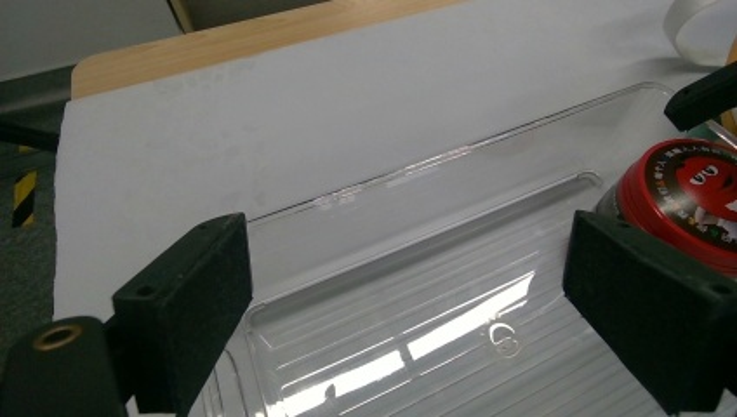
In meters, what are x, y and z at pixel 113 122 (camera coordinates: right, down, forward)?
(-0.205, -0.069, 0.301)

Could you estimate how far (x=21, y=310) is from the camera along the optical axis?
88.0 cm

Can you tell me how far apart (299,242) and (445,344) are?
106 mm

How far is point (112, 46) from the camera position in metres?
1.223

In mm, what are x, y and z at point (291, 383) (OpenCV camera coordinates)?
(-40, 90, 193)

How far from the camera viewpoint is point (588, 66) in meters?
0.335

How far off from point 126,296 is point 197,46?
15.48 inches

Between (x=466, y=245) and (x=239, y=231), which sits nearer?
(x=239, y=231)

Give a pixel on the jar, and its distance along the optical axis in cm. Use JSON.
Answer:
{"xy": [687, 186], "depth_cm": 16.1}

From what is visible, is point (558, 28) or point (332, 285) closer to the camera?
point (332, 285)

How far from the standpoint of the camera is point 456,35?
36.2 cm

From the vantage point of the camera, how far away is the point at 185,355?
6.9cm

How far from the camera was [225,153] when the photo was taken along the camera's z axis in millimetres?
281

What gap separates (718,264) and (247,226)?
0.780 feet

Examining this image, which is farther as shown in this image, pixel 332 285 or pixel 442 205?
pixel 442 205

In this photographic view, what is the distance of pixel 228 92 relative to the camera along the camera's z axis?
0.318 meters

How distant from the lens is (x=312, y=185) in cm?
26.4

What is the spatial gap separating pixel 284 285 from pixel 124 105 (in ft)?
0.727
